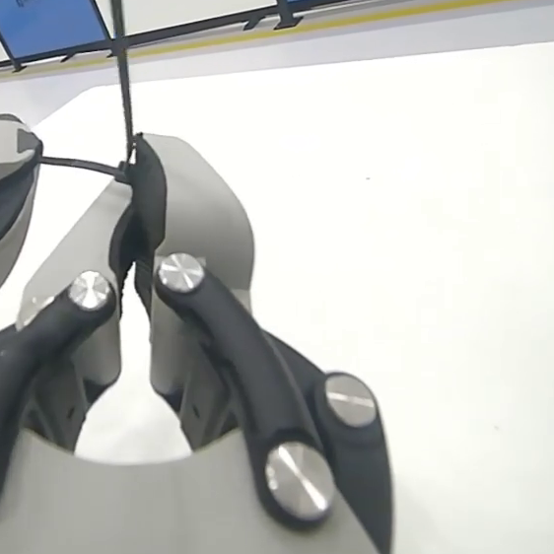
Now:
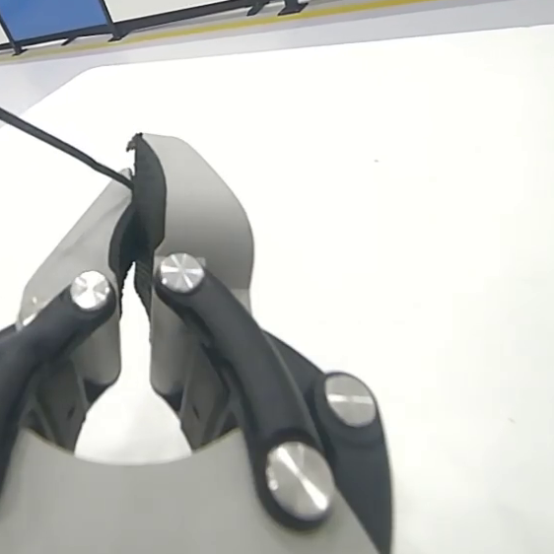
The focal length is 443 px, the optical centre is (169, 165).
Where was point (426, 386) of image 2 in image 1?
[419, 396]
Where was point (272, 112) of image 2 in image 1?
[269, 131]
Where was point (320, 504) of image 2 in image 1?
on the gripper
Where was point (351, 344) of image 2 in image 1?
[348, 357]
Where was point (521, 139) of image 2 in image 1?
[506, 156]
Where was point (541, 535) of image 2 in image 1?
[527, 536]
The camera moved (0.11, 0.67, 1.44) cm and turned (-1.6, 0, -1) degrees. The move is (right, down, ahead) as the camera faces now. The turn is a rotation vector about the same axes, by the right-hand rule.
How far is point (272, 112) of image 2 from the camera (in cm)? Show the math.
Same point in image 1: (269, 131)
Lens distortion: small
With the camera's turn undone = (269, 131) rotated by (1.6, 0, 1) degrees = (270, 120)
Shift in y = 120 - 112 = 8 px, too small to triangulate
Depth ~ 43.6 cm
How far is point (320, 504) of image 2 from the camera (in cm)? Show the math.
Same point in image 1: it moves with the camera, so can't triangulate
Depth ~ 5.3 cm
